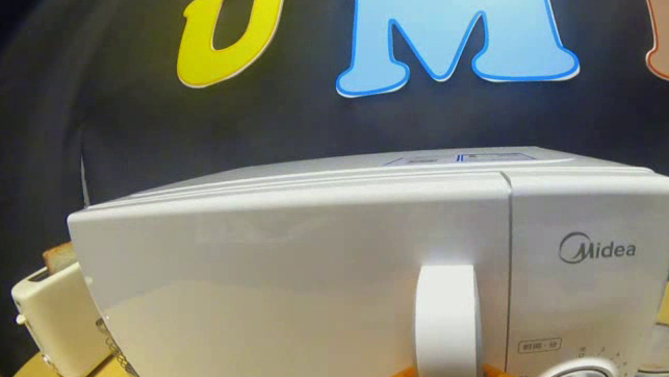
In this image, the depth of the point at (478, 0) is roughly 40.1 centimeters.
The distance between the lens and the microwave at pixel (362, 283) is 11.9 centimeters.
The distance between the lens and the point at (286, 30) is 53.8 centimeters.
The real-world distance between the point at (499, 90) and the point at (617, 300) is approximately 39.8 centimeters.
Ranking the point at (610, 10) and the point at (214, 265) by depth, the farther comes out as the point at (610, 10).
